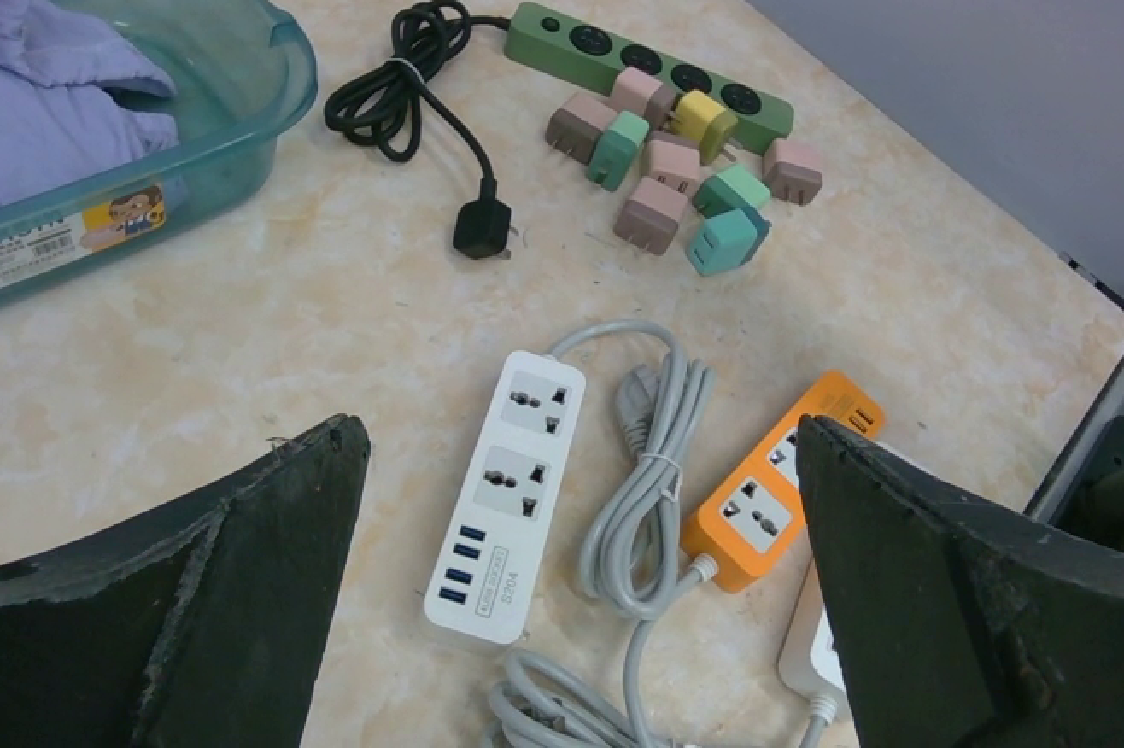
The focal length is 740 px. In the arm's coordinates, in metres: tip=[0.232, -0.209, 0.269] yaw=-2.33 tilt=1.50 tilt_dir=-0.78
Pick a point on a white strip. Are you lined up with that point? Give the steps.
White strip: at (511, 492)
Spot straight below the gripper: (461, 684)
Error right in the picture ≈ 0.015 m
Error up in the picture ≈ 0.086 m
Picture right, in the arm's axes = (cos(yaw), sin(yaw)) = (cos(-2.33), sin(-2.33)) = (-0.688, -0.725)
Picture up, in the arm's axes = (-sin(yaw), cos(yaw)) = (0.725, -0.688)
Move = error right × picture right + error up × picture up = 0.015 × (-0.688, -0.725) + 0.086 × (0.725, -0.688) = (0.052, -0.070) m
Goal = tip + move = (0.232, -0.209) + (0.052, -0.070) = (0.284, -0.279) m
Distance to move = √(0.052² + (-0.070)²) = 0.087 m
Lined up (within 0.02 m)? 0.087 ≥ 0.02, so no
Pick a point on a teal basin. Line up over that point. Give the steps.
Teal basin: at (272, 75)
Spot straight below the gripper: (461, 684)
Error right in the picture ≈ -0.154 m
Error up in the picture ≈ 0.325 m
Picture right, in the arm's axes = (cos(yaw), sin(yaw)) = (cos(-2.33), sin(-2.33)) = (-0.688, -0.725)
Picture up, in the arm's axes = (-sin(yaw), cos(yaw)) = (0.725, -0.688)
Move = error right × picture right + error up × picture up = -0.154 × (-0.688, -0.725) + 0.325 × (0.725, -0.688) = (0.342, -0.112) m
Goal = tip + move = (0.232, -0.209) + (0.342, -0.112) = (0.574, -0.321) m
Distance to move = √(0.342² + (-0.112)²) = 0.360 m
Lined up already (within 0.02 m)? 0.360 ≥ 0.02, so no
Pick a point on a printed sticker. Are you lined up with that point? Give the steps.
Printed sticker: at (14, 246)
Spot straight below the gripper: (461, 684)
Error right in the picture ≈ -0.237 m
Error up in the picture ≈ 0.170 m
Picture right, in the arm's axes = (cos(yaw), sin(yaw)) = (cos(-2.33), sin(-2.33)) = (-0.688, -0.725)
Picture up, in the arm's axes = (-sin(yaw), cos(yaw)) = (0.725, -0.688)
Move = error right × picture right + error up × picture up = -0.237 × (-0.688, -0.725) + 0.170 × (0.725, -0.688) = (0.286, 0.055) m
Goal = tip + move = (0.232, -0.209) + (0.286, 0.055) = (0.518, -0.154) m
Distance to move = √(0.286² + 0.055²) = 0.291 m
Lined up (within 0.02 m)? 0.291 ≥ 0.02, so no
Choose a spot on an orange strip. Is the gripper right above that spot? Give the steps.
Orange strip: at (776, 499)
Spot straight below the gripper: (461, 684)
Error right in the picture ≈ 0.166 m
Error up in the picture ≈ 0.100 m
Picture right, in the arm's axes = (cos(yaw), sin(yaw)) = (cos(-2.33), sin(-2.33)) = (-0.688, -0.725)
Picture up, in the arm's axes = (-sin(yaw), cos(yaw)) = (0.725, -0.688)
Move = error right × picture right + error up × picture up = 0.166 × (-0.688, -0.725) + 0.100 × (0.725, -0.688) = (-0.042, -0.189) m
Goal = tip + move = (0.232, -0.209) + (-0.042, -0.189) = (0.190, -0.398) m
Distance to move = √((-0.042)² + (-0.189)²) = 0.194 m
Lined up (within 0.02 m)? 0.194 ≥ 0.02, so no
